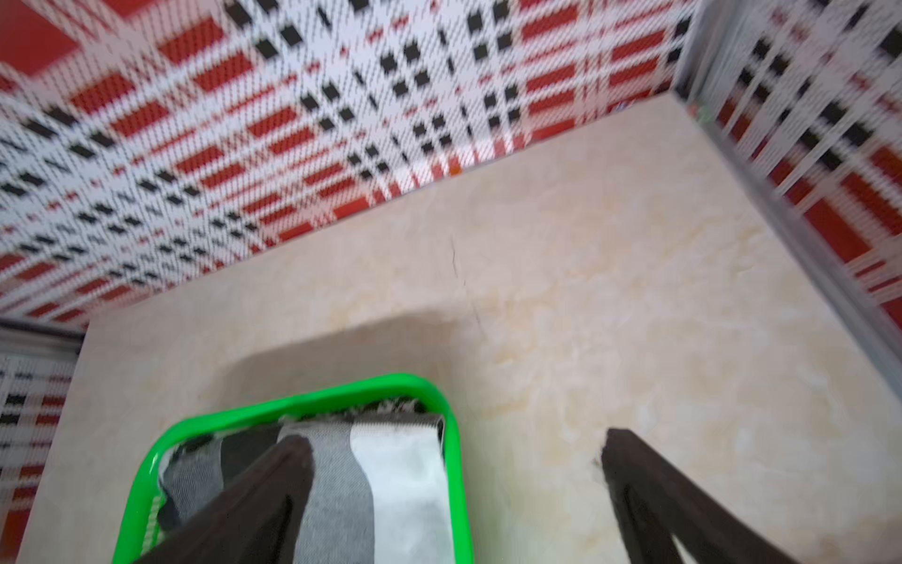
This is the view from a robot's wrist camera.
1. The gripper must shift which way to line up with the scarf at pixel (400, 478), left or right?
Relative to my fingers, the scarf at pixel (400, 478) is on my left.
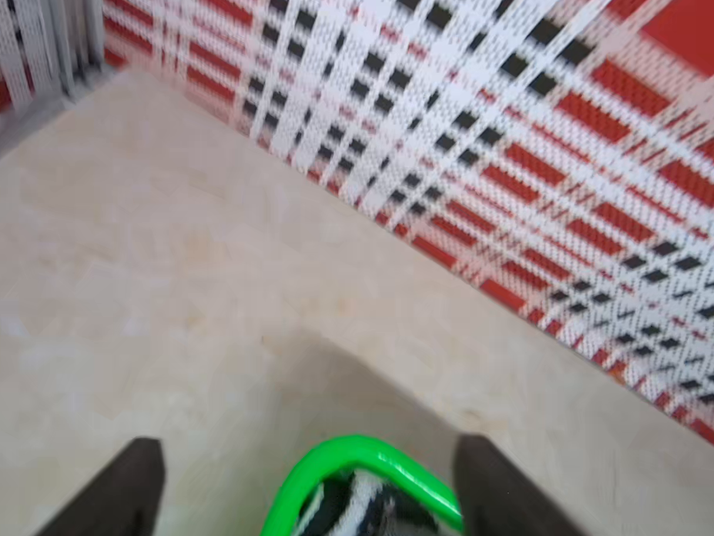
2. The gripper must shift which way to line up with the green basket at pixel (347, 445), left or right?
Relative to my fingers, the green basket at pixel (347, 445) is on my right.
